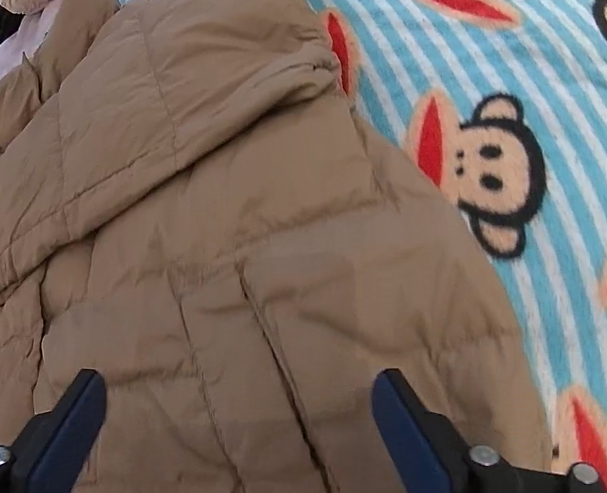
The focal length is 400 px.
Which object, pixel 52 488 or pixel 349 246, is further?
pixel 349 246

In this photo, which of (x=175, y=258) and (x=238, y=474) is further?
(x=175, y=258)

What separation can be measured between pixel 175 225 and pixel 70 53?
0.792 feet

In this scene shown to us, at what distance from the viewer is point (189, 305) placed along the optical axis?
0.601ft

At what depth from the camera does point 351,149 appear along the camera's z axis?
0.577ft

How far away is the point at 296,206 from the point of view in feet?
0.576

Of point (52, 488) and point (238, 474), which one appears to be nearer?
point (52, 488)

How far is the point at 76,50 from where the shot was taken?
290mm

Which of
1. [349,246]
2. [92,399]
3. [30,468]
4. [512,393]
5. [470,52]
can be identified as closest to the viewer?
[30,468]

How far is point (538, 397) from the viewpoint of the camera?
118mm

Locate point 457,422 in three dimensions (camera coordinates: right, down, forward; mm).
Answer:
(57, 60, 124)

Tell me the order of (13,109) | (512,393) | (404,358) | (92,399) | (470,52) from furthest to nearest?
(13,109)
(470,52)
(404,358)
(512,393)
(92,399)

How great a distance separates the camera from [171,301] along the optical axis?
0.188 m

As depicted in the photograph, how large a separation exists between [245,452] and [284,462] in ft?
0.057

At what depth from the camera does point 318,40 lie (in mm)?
196

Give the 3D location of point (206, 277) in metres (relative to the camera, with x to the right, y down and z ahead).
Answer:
(-0.046, 0.015, 0.183)

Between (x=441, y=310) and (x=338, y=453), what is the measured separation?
0.210 feet

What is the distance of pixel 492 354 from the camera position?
124 mm

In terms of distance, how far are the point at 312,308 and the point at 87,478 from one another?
0.162 m

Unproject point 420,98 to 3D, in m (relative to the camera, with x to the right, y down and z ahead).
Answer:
(0.064, -0.077, 0.195)

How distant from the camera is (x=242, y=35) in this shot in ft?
0.686

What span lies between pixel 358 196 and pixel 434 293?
5.4 cm

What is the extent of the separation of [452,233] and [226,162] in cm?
11.2
